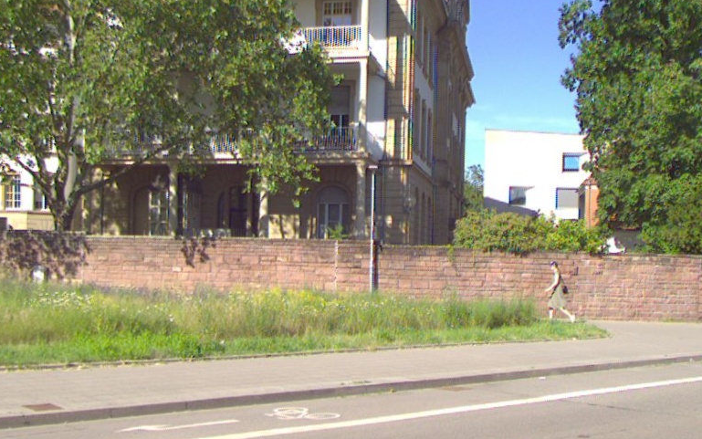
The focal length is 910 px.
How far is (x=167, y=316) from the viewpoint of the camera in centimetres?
1568

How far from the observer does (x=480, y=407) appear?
1093 centimetres

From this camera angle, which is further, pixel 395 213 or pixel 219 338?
pixel 395 213

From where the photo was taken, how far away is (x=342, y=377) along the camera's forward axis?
1265cm

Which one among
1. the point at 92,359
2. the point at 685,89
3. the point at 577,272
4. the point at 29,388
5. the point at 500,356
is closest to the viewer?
the point at 29,388

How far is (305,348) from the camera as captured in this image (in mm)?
15604

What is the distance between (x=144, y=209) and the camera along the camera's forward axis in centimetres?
4544

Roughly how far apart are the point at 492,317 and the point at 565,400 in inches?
391

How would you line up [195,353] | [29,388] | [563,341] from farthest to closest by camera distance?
1. [563,341]
2. [195,353]
3. [29,388]

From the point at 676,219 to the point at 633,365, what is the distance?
18.5 meters

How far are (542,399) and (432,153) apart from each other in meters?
41.2

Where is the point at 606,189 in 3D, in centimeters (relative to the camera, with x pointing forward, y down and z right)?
(6239, -182, 1700)

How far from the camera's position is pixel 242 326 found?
16992 mm

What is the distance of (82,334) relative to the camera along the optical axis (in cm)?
1380

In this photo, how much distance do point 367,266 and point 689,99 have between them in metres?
14.1

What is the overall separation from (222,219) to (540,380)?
32772 millimetres

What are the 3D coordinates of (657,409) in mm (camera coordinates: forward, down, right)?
(11244, 2239, 3722)

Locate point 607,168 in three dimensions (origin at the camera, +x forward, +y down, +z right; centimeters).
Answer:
(5658, -291, 1540)

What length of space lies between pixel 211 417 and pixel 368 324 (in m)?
9.72

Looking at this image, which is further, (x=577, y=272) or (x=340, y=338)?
(x=577, y=272)

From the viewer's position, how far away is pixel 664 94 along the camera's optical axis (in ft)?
136

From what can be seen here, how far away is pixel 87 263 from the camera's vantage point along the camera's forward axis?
1243 inches

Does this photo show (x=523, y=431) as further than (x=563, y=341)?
No
